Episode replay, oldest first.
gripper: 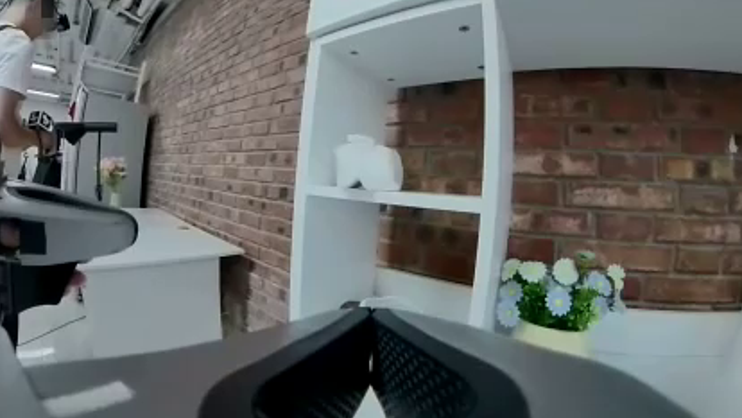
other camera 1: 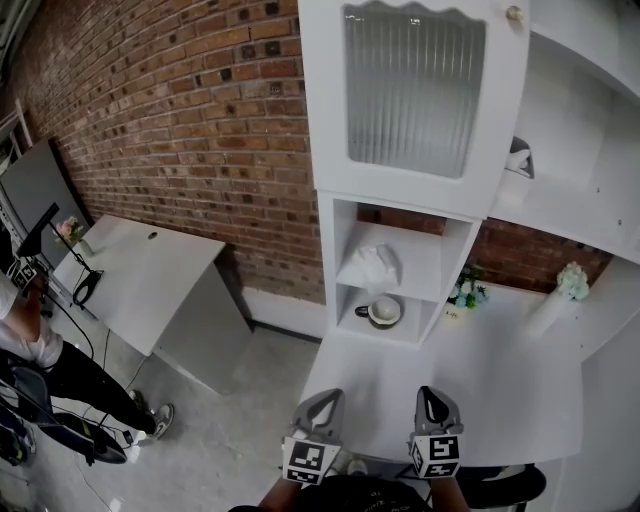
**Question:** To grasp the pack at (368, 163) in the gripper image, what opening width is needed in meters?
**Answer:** My estimate is 0.083 m.

